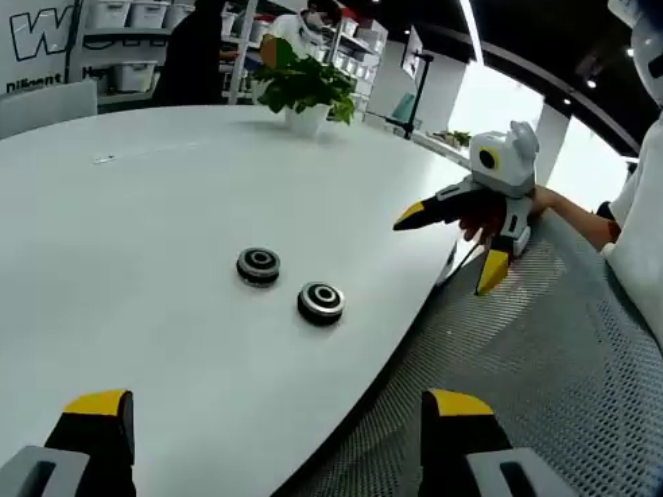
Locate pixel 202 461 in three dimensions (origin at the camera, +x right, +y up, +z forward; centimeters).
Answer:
(-7.4, -13.0, 12.5)

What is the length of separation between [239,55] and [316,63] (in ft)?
6.027

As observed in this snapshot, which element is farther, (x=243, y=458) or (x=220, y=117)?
(x=220, y=117)

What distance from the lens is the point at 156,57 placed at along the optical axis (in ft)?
6.057

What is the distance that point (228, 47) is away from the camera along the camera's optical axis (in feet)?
7.280

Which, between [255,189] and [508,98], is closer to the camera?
[255,189]

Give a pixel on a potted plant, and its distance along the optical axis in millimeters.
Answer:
(302, 86), 806 millimeters

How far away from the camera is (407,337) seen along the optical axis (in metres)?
0.306

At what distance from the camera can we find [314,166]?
65.0 centimetres

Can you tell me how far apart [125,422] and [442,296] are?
366mm

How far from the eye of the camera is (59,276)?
18.2 cm

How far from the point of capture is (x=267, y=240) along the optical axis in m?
0.341

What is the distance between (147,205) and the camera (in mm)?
325

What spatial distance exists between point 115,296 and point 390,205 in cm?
50.8

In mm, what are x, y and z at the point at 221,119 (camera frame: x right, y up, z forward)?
(-373, 468, 887)

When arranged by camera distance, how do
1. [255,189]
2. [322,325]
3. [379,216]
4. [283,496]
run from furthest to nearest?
[379,216] > [255,189] > [322,325] > [283,496]

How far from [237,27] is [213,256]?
2807mm

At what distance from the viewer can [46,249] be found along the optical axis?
197mm
